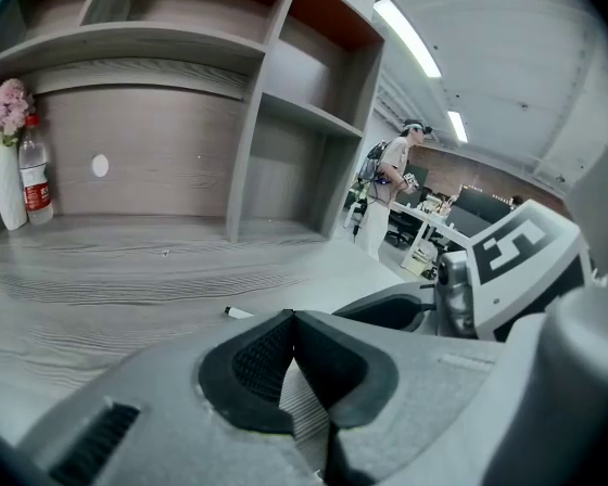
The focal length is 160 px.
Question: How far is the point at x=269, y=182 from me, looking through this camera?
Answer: approx. 40.2 cm

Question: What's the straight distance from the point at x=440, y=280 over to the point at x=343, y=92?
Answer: approx. 49.4 cm

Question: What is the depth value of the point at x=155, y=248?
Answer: approx. 21.0 cm

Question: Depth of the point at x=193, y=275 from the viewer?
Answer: approx. 20.0 cm

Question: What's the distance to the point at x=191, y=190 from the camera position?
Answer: approx. 31.1 cm

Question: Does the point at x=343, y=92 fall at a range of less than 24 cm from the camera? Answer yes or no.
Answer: no

